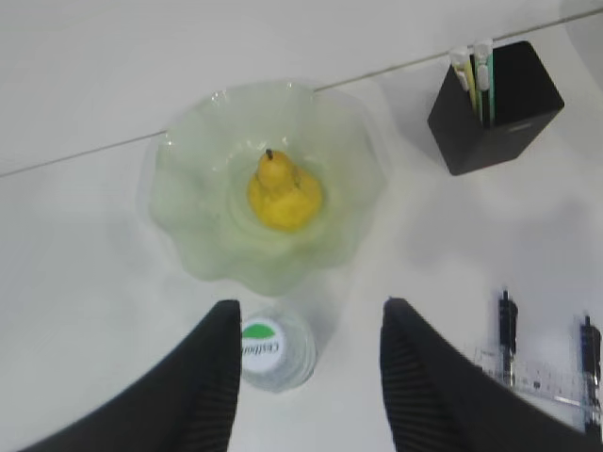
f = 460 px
Operator: how far is the hand from the bottle at the finger tips
A: 7.9 cm B: 15.6 cm C: 11.1 cm
Robot: B
